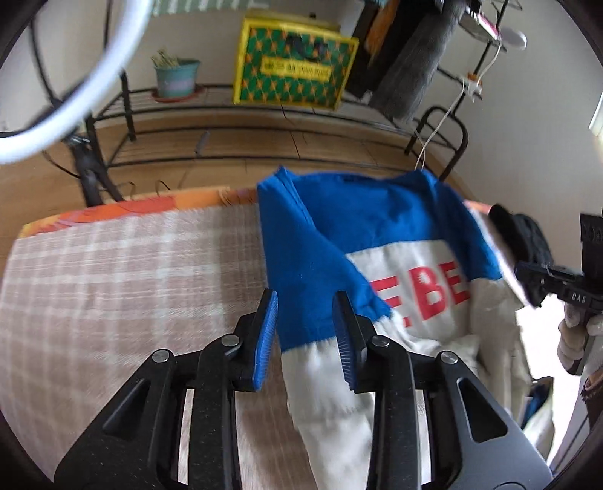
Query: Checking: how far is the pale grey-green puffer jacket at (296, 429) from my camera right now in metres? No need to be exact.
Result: I can't spot any pale grey-green puffer jacket.
